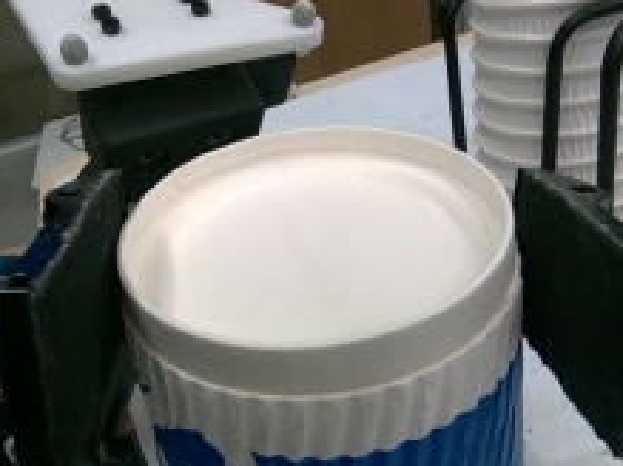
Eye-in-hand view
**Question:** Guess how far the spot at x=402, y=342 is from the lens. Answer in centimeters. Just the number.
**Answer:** 7.4

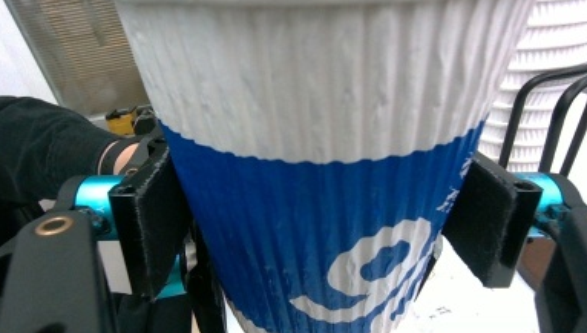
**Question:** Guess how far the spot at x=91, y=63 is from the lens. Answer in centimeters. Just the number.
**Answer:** 217.6

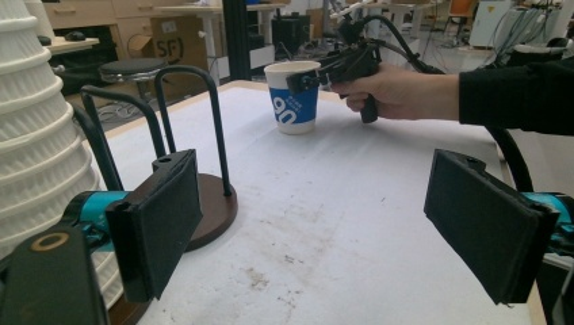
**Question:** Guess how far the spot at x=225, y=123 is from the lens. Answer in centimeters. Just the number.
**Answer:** 47.6

